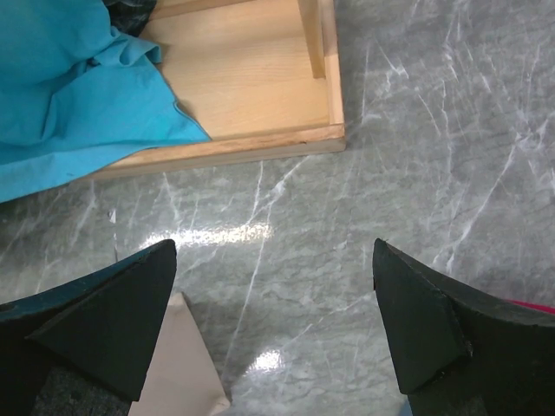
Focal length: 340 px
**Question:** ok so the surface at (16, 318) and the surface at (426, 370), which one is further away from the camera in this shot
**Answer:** the surface at (426, 370)

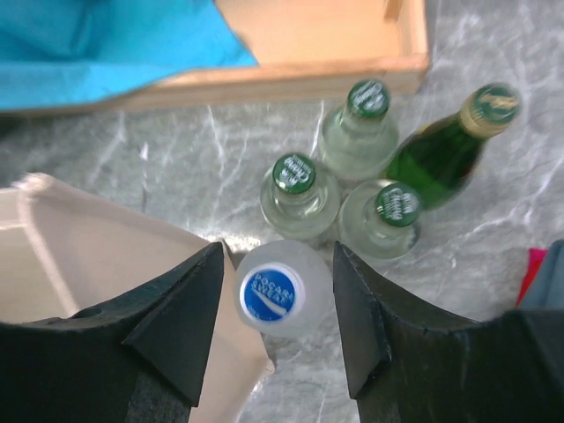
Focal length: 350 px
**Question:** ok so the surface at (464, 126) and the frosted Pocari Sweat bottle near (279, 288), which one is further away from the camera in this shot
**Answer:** the surface at (464, 126)

